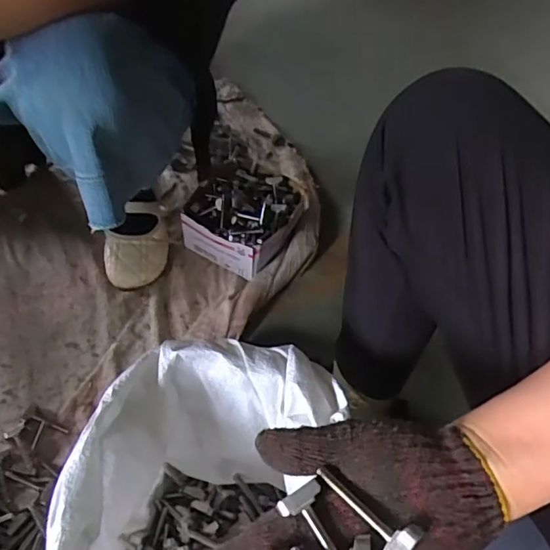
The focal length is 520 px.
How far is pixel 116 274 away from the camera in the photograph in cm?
75.5

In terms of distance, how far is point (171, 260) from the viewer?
80.5cm

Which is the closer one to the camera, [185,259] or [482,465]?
[482,465]

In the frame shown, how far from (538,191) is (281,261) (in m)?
0.432

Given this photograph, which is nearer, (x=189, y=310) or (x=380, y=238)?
(x=380, y=238)

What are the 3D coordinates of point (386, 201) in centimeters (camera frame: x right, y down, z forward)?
(8.6, -5.7, 40.4)

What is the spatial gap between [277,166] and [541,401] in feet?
2.336

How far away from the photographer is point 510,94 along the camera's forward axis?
383mm

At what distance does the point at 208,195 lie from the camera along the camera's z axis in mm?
772

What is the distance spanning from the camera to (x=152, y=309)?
0.734m

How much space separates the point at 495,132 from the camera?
1.241ft

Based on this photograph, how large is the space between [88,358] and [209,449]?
0.898 feet

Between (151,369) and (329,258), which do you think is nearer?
(151,369)

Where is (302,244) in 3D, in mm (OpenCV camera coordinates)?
(43, -47, 798)

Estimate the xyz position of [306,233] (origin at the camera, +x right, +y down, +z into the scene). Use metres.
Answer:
(0.048, -0.063, 0.806)

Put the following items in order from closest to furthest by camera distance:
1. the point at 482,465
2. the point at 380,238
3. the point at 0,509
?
the point at 482,465 < the point at 380,238 < the point at 0,509

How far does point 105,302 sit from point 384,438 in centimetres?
55.2

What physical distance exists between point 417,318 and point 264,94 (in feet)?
2.917

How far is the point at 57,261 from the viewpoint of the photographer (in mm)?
794

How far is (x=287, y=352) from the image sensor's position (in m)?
0.467

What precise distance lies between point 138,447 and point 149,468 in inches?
1.19

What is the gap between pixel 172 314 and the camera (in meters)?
0.735

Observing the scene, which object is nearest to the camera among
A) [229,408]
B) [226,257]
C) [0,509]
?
[229,408]
